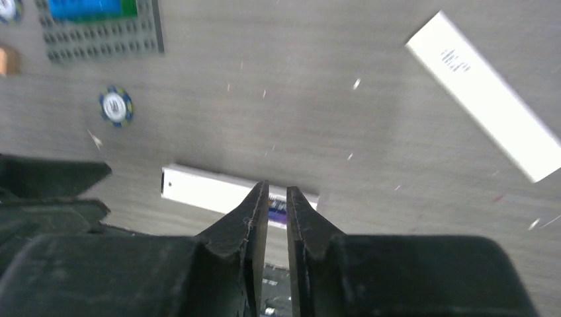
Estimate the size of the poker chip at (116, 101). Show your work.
Physical span ≈ 4.0 cm
Endpoints: (116, 86), (116, 126)
Span in pixels = 126 - 86 = 40 px
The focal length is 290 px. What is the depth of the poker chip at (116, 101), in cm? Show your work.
Distance = focal length * physical span / span in pixels = 290 * 4.0 / 40 = 29.0 cm
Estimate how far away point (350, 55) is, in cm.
23.6
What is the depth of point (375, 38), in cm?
22.9
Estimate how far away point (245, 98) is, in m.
0.264
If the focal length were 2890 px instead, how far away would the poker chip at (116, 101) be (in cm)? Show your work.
Distance = focal length * physical span / span in pixels = 2890 * 4.0 / 40 = 289.0 cm
